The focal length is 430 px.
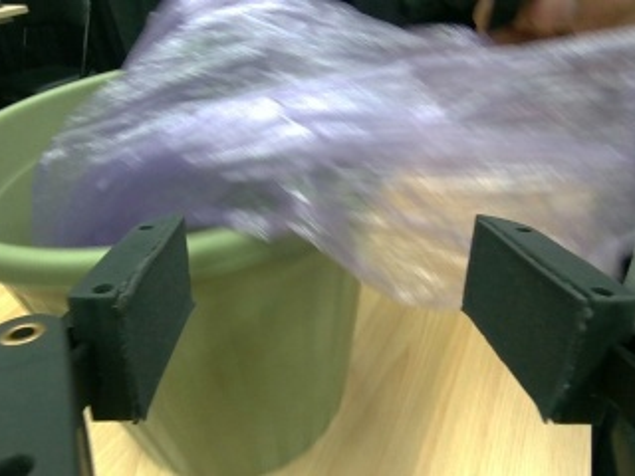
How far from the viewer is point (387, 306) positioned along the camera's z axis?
37.5 centimetres

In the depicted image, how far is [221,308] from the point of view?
0.150 metres

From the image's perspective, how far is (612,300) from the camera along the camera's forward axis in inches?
2.83

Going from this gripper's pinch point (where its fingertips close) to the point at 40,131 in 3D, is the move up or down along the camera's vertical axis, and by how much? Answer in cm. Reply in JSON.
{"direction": "up", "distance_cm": 6.5}

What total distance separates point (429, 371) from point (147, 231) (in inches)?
10.91

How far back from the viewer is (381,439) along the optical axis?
11.00 inches

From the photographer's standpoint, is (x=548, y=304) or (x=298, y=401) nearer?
(x=548, y=304)

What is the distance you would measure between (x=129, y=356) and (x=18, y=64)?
246.7cm

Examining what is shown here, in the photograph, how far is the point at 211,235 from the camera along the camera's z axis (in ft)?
0.427

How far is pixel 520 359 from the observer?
0.294 feet

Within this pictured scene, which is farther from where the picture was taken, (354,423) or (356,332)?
(356,332)

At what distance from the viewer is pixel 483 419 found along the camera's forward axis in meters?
0.289

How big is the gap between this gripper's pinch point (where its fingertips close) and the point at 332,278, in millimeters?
69

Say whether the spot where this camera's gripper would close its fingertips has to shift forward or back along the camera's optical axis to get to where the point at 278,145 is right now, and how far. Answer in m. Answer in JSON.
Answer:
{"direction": "forward", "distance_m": 0.020}

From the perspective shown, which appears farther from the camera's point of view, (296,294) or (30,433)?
(296,294)

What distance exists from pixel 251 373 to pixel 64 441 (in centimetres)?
14.3

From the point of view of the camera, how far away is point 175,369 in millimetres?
171

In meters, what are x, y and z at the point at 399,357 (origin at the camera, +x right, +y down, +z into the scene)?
(0.062, 0.091, 0.331)

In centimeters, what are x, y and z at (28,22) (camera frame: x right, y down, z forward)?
(-134.2, -100.1, 191.3)

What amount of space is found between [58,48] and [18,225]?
7.656 ft

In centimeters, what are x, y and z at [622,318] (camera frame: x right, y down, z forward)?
(5.0, 1.3, 7.3)

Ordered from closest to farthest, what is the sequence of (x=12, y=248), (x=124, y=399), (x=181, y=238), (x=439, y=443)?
(x=124, y=399)
(x=181, y=238)
(x=12, y=248)
(x=439, y=443)

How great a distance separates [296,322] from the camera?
0.177m

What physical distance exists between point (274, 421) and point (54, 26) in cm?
238.5

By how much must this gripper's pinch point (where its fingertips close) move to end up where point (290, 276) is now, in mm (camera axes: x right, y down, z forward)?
(-14, 12, 45)

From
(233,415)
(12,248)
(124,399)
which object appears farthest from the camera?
(233,415)

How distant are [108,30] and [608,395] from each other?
222.5 centimetres
